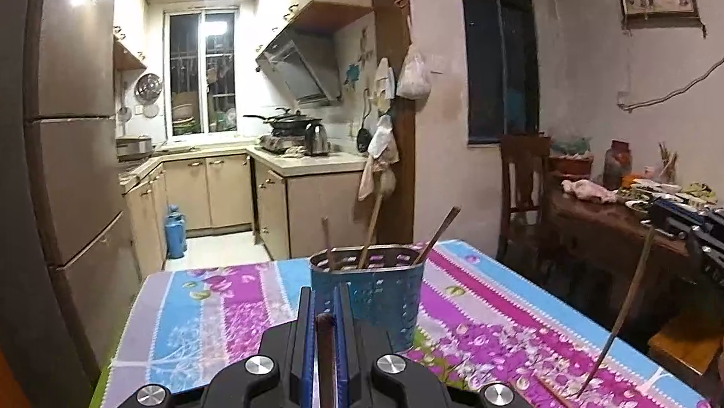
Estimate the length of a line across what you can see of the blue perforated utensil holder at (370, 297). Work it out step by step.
Physical size ≈ 14.8 cm
Edge pixels: (310, 285), (420, 300)
Size in pixels = sqrt((420 - 310)^2 + (300 - 285)^2) = 111 px
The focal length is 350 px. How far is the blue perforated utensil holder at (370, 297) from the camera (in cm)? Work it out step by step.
Distance = focal length * physical size / size in pixels = 350 * 14.8 / 111 = 46.7 cm
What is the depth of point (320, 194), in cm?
186.7
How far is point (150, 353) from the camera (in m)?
0.46
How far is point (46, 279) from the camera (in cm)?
65.8
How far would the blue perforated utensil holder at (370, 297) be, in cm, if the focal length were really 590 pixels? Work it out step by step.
Distance = focal length * physical size / size in pixels = 590 * 14.8 / 111 = 78.7 cm
